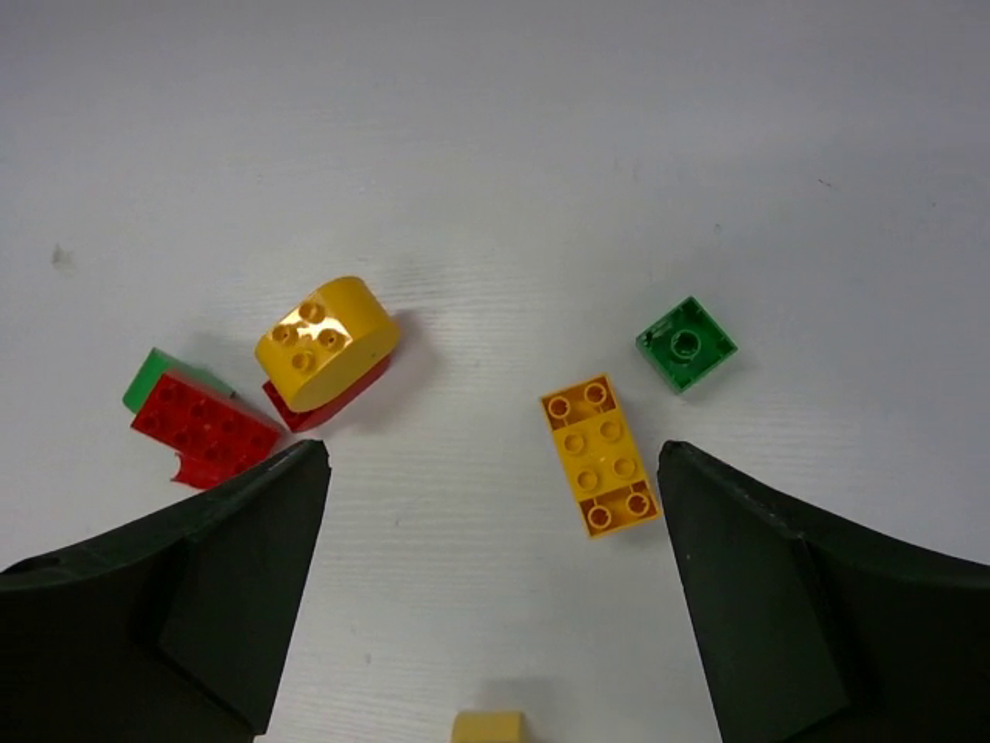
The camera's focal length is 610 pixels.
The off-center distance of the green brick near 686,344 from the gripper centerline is 0.088 metres to the right.
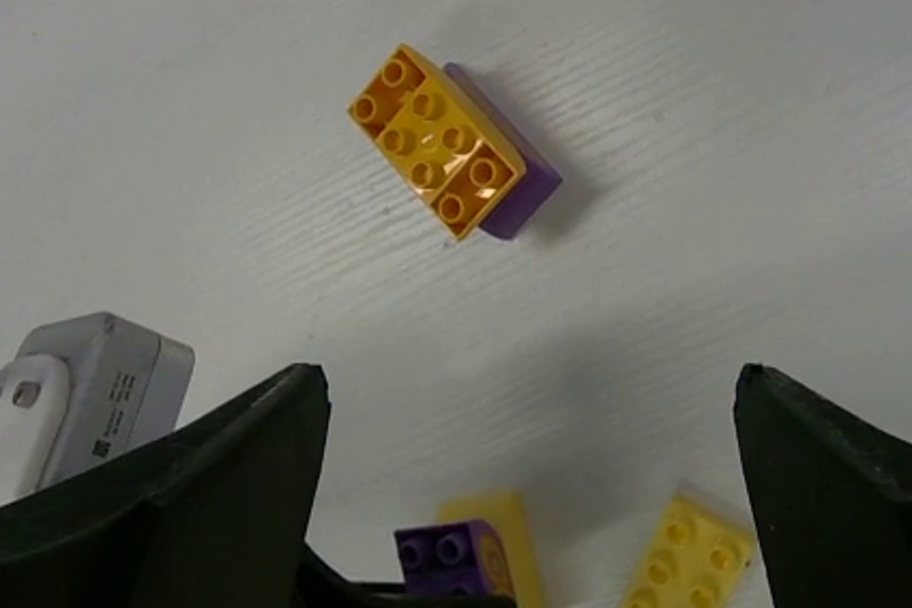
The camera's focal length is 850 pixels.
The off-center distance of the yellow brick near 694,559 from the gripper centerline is 0.055 metres to the right.
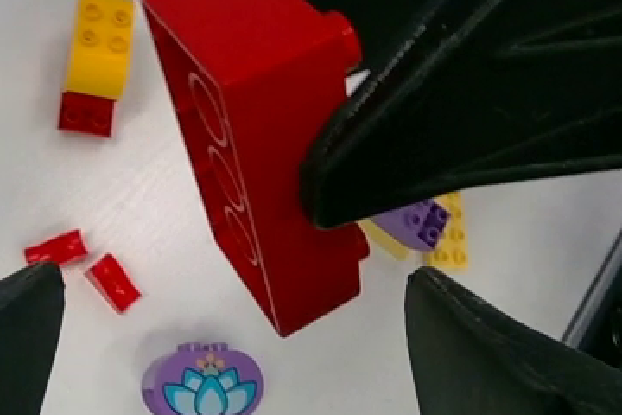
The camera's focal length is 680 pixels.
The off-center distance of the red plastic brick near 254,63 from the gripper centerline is 0.006 metres to the right.
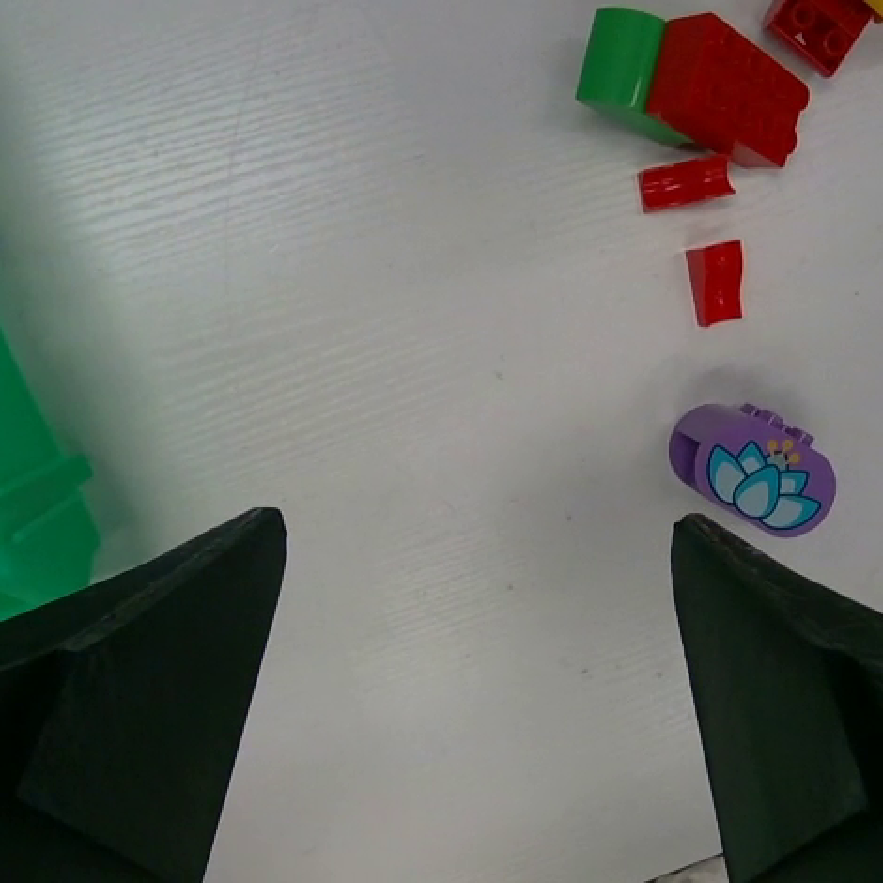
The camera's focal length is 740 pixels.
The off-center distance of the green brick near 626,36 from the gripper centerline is 0.048 metres to the right.
